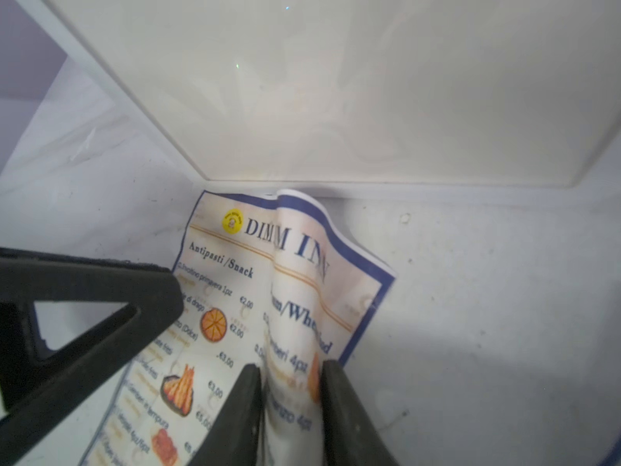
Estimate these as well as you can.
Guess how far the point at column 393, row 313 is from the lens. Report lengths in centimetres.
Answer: Approx. 10.1 centimetres.
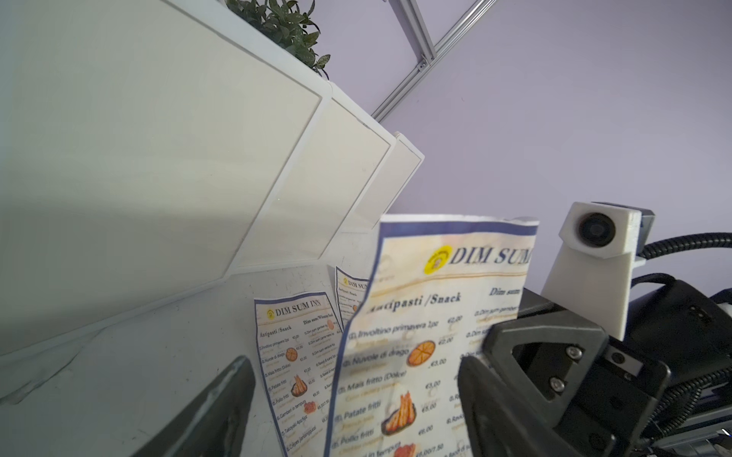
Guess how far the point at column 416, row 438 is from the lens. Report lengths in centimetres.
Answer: Approx. 12.3 centimetres.
